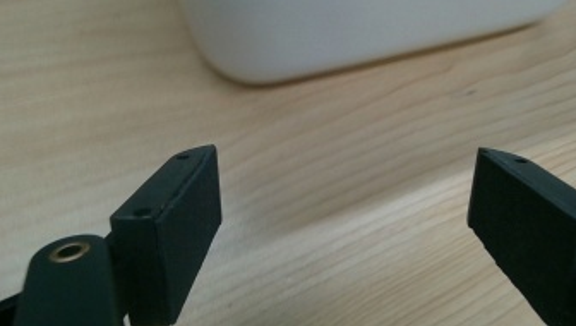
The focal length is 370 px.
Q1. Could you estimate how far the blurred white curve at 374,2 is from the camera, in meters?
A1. 0.160 m

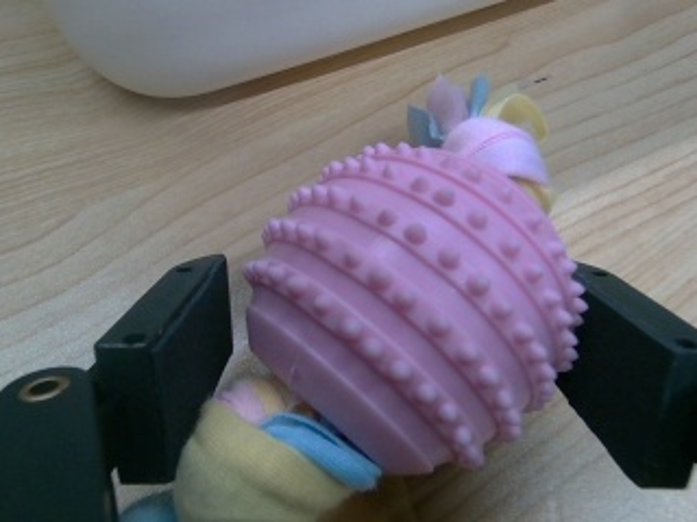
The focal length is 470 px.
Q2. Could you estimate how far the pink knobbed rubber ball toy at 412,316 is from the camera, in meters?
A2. 0.056 m

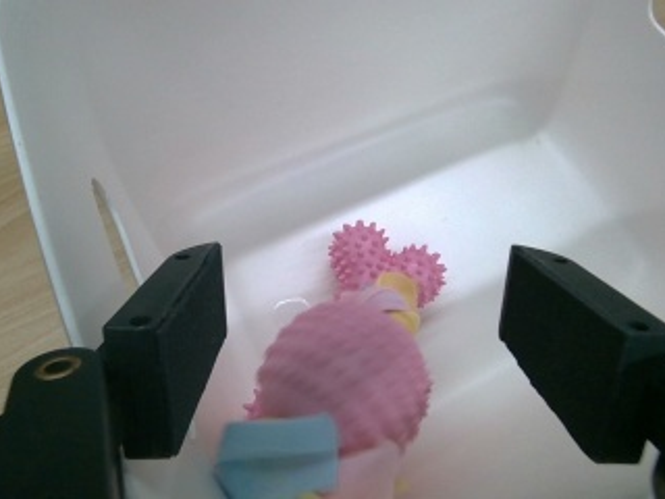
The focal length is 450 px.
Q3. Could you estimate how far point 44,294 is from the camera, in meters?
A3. 0.226 m

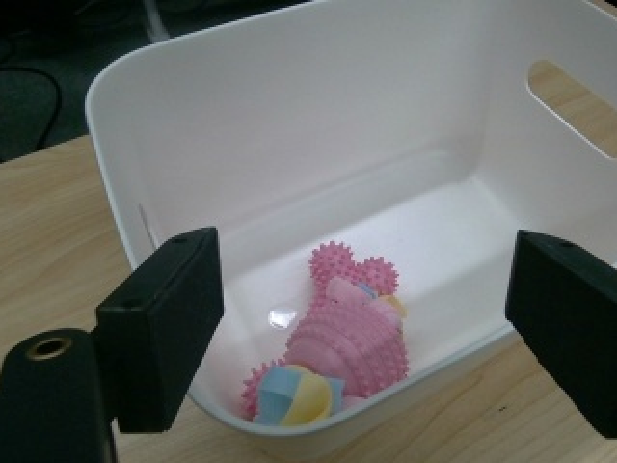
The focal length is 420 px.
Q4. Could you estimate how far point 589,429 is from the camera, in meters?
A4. 0.239 m

